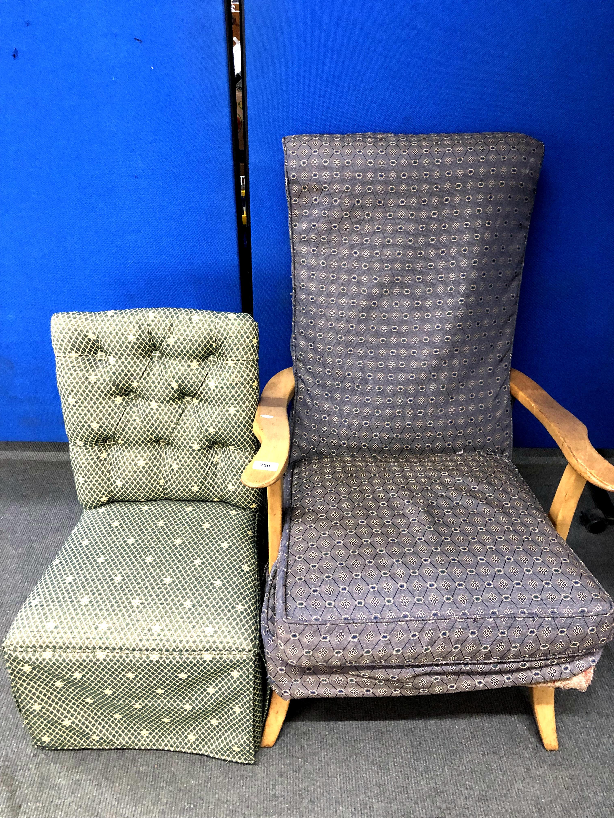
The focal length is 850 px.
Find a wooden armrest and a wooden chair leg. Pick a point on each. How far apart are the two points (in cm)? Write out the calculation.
Wooden armrest: at (272, 432), depth ≈ 150.8 cm
Wooden chair leg: at (544, 714), depth ≈ 151.4 cm
Offset in the image plane ≈ 69.9 cm
Depth offset = 151.4 - 150.8 = 0.6 cm
Straight-line distance = √(offset in the image plane² + depth offset²) = √(69.9² + 0.6²) = 69.9 cm
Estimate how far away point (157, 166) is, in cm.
174.3
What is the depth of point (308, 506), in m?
1.52
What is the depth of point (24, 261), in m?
1.88
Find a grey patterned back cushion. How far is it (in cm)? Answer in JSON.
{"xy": [406, 288], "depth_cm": 164.6}
